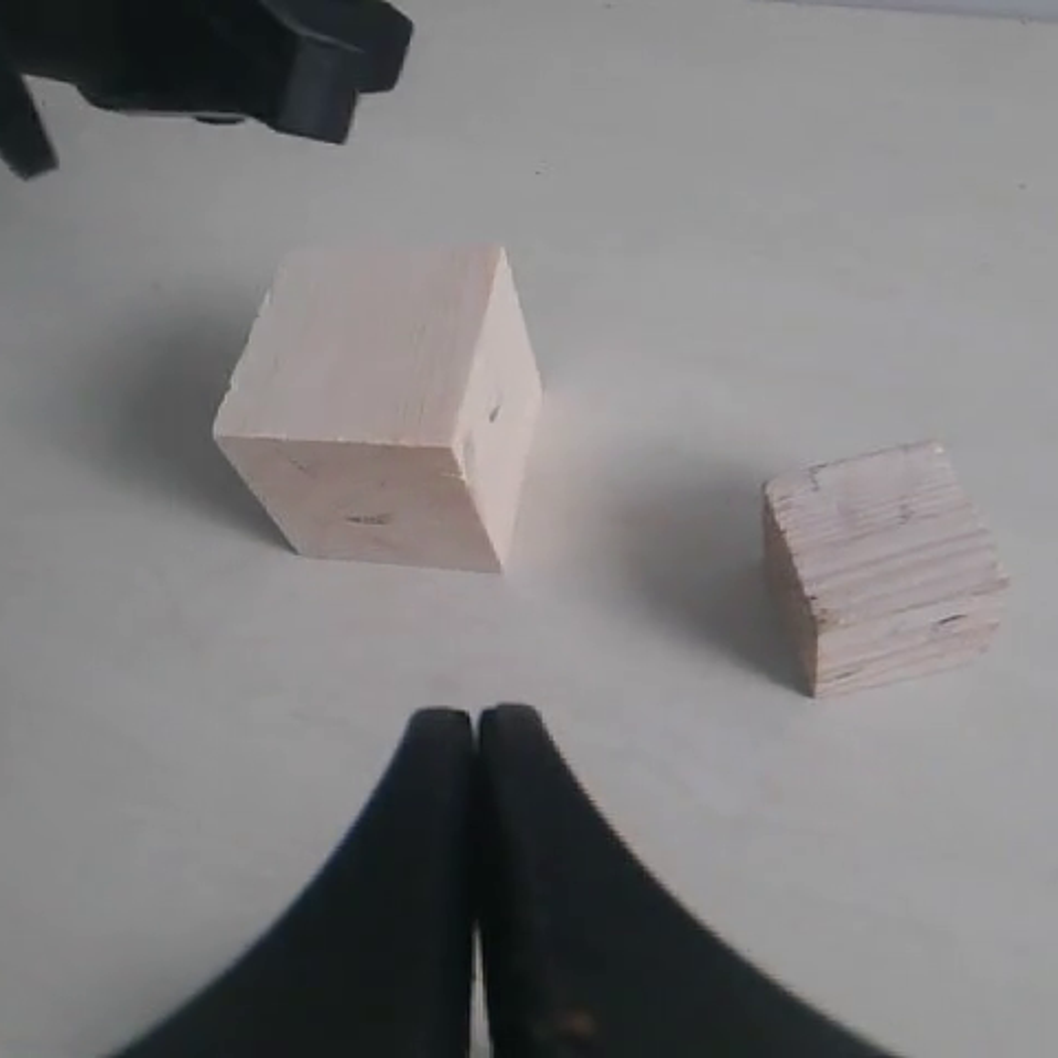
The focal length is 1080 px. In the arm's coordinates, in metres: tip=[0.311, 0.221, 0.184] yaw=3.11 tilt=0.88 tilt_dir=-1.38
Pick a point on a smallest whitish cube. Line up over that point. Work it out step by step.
Smallest whitish cube: at (889, 578)
Going straight down, the gripper lands at: (652, 967)
Error right in the picture ≈ 0.074 m
Error up in the picture ≈ 0.091 m
Picture right, in the arm's axes = (cos(yaw), sin(yaw)) = (cos(3.11), sin(3.11)) = (-1.000, 0.032)
Picture up, in the arm's axes = (-sin(yaw), cos(yaw)) = (-0.032, -1.000)
Move = error right * picture right + error up * picture up = 0.074 * (-1.000, 0.032) + 0.091 * (-0.032, -1.000) = (-0.077, -0.089) m
New position = tip + move = (0.311, 0.221) + (-0.077, -0.089) = (0.234, 0.132) m
Length of the move = sqrt((-0.077)^2 + (-0.089)^2) = 0.118 m
Lined up to begin with (within 0.02 m)? 0.118 >= 0.02, so no
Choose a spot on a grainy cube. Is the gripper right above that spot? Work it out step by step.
Grainy cube: at (380, 408)
Going straight down, the gripper lands at: (652, 967)
Error right in the picture ≈ -0.063 m
Error up in the picture ≈ 0.148 m
Picture right, in the arm's axes = (cos(yaw), sin(yaw)) = (cos(3.11), sin(3.11)) = (-1.000, 0.032)
Picture up, in the arm's axes = (-sin(yaw), cos(yaw)) = (-0.032, -1.000)
Move = error right * picture right + error up * picture up = -0.063 * (-1.000, 0.032) + 0.148 * (-0.032, -1.000) = (0.058, -0.150) m
New position = tip + move = (0.311, 0.221) + (0.058, -0.150) = (0.369, 0.071) m
Length of the move = sqrt(0.058^2 + (-0.150)^2) = 0.161 m
Lined up (within 0.02 m)? 0.161 >= 0.02, so no
